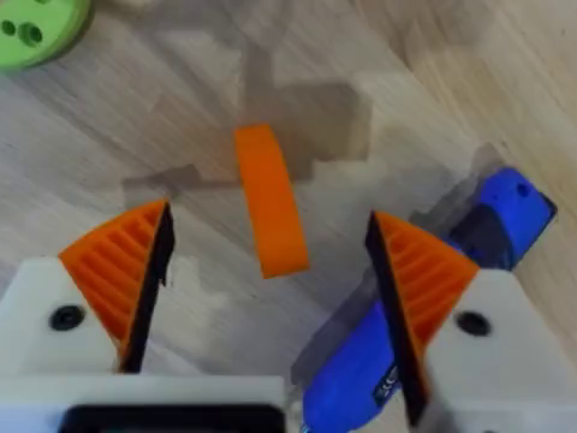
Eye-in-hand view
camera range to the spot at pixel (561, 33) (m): 0.249
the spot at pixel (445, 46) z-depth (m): 0.241
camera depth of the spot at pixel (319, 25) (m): 0.227
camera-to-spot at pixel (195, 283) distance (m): 0.272
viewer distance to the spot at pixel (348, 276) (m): 0.288
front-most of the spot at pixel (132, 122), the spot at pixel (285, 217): spot at pixel (285, 217)
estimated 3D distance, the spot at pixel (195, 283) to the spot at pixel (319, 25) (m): 0.165
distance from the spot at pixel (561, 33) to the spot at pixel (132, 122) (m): 0.240
